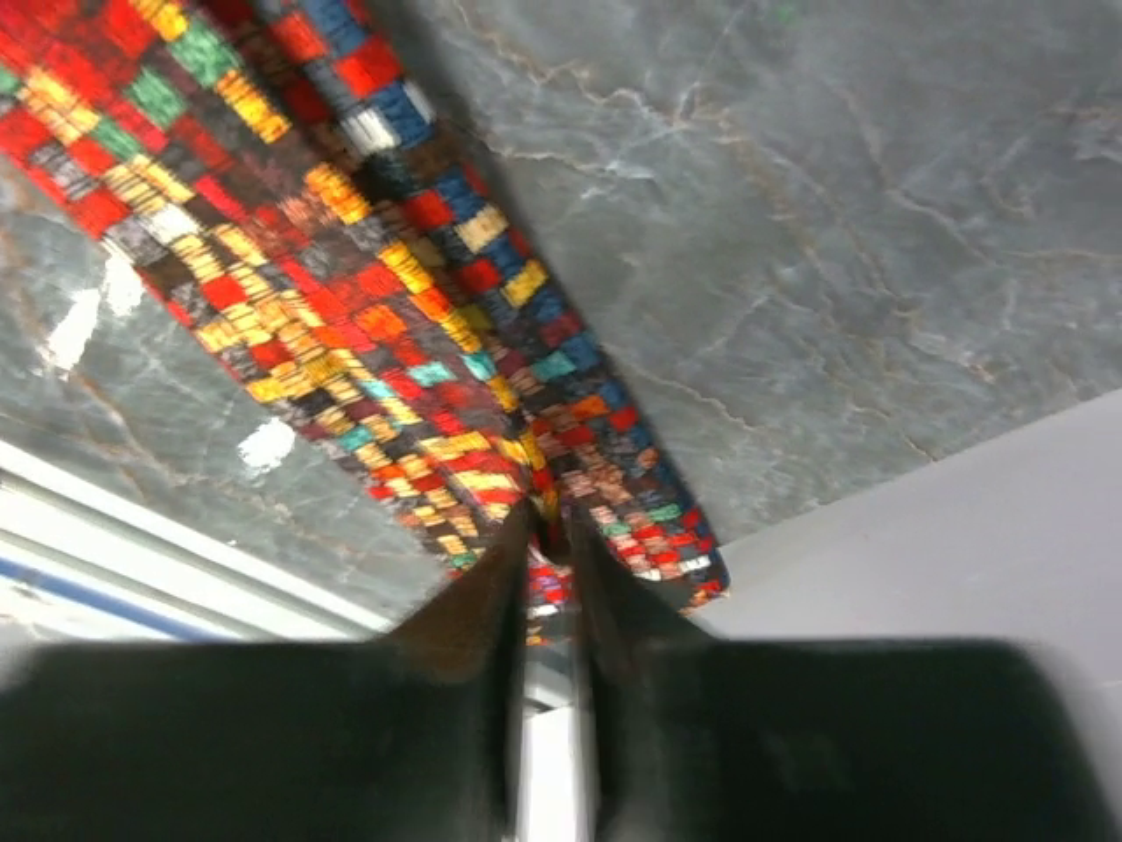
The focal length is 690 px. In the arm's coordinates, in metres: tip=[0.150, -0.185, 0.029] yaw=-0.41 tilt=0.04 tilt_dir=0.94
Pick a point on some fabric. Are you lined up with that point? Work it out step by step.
Fabric: pixel (255, 149)
Where the gripper would land: (548, 510)
Error right in the picture ≈ -0.041 m
Error up in the picture ≈ 0.078 m
Picture right, in the arm's axes = (cos(yaw), sin(yaw)) = (cos(-0.41), sin(-0.41)) = (0.917, -0.399)
Picture up, in the arm's axes = (-sin(yaw), cos(yaw)) = (0.399, 0.917)
Move = error right × picture right + error up × picture up = -0.041 × (0.917, -0.399) + 0.078 × (0.399, 0.917) = (-0.006, 0.088) m
Goal = tip + move = (0.150, -0.185) + (-0.006, 0.088) = (0.144, -0.097) m
Distance to move = √((-0.006)² + 0.088²) = 0.088 m
Lined up (within 0.02 m)? 0.088 ≥ 0.02, so no
